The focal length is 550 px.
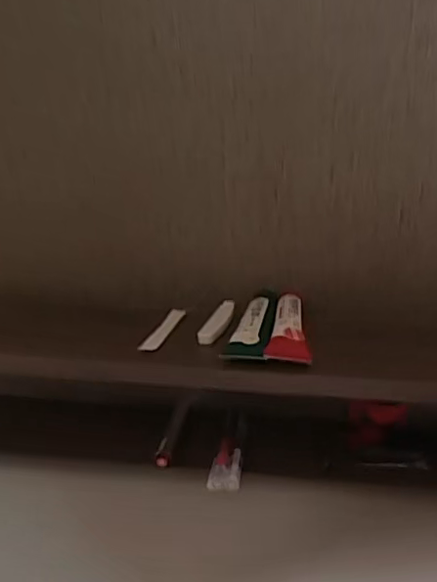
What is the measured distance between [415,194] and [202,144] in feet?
0.57

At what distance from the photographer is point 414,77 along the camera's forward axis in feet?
1.47

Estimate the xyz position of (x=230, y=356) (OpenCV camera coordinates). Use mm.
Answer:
(11, 51, 394)

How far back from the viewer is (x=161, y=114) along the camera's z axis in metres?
0.49

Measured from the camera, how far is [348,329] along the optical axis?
1.482 feet

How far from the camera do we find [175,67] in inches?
18.93

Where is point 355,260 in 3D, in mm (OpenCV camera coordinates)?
(121, -20, 484)

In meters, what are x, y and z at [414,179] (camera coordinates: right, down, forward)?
(0.160, -0.081, 0.461)

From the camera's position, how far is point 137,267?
54.4cm

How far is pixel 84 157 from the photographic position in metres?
0.52

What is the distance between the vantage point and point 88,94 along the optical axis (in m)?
0.50

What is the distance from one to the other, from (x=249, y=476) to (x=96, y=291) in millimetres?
234

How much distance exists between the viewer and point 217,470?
0.41 m

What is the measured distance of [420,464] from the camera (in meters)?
0.42
